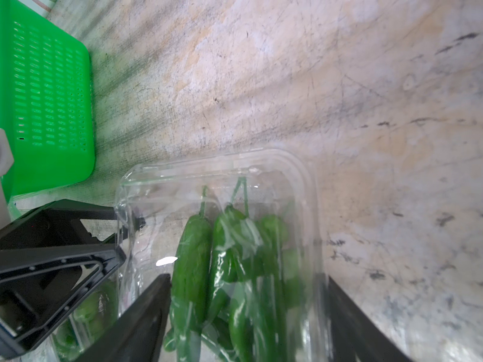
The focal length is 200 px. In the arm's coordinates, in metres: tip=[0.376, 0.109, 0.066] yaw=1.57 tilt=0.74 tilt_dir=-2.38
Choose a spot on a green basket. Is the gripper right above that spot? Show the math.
Green basket: at (26, 94)
Spot straight below the gripper: (286, 253)
Offset right in the image ≈ -0.275 m
Offset up in the image ≈ 0.138 m
Image right, in the arm's axes = (cos(yaw), sin(yaw)) = (cos(1.57), sin(1.57)) = (0.001, 1.000)
Image up, in the arm's axes = (-sin(yaw), cos(yaw)) = (-1.000, 0.001)
Move = offset right × image right + offset up × image up = -0.275 × (0.001, 1.000) + 0.138 × (-1.000, 0.001) = (-0.138, -0.275) m
New position = tip + move = (0.376, 0.109) + (-0.138, -0.275) = (0.238, -0.166) m
Length of the move = √((-0.138)² + (-0.275)²) = 0.308 m
Lined up (within 0.02 m)? 0.308 ≥ 0.02, so no
